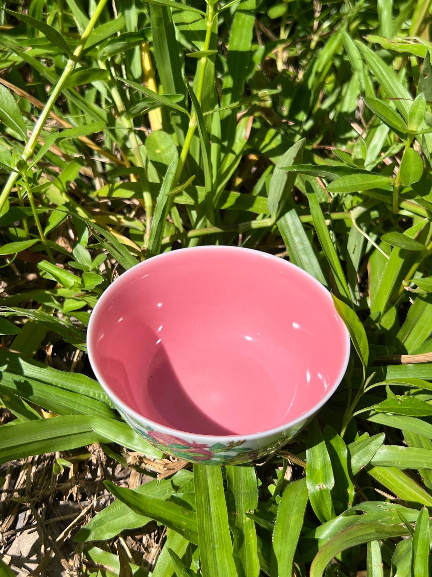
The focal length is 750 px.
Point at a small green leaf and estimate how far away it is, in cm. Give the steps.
Pixel: (318, 474)
Opposite edges: (314, 419), (324, 521)
Size in the image = sqrt((324 - 314)^2 + (521 - 419)^2) = 102 px
Real size: about 3.3 cm
Depth = focal length * real size / size in the image = 750 * 3.3 / 102 = 24.3 cm
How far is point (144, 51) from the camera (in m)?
0.30
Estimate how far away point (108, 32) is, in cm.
26.3
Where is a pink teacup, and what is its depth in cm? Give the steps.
Pixel: (218, 350)
Opposite edges: (89, 345), (347, 357)
Size in the image = sqrt((347 - 89)^2 + (357 - 345)^2) = 258 px
Real size: about 9.6 cm
Depth = focal length * real size / size in the image = 750 * 9.6 / 258 = 27.9 cm
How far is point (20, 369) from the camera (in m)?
0.27
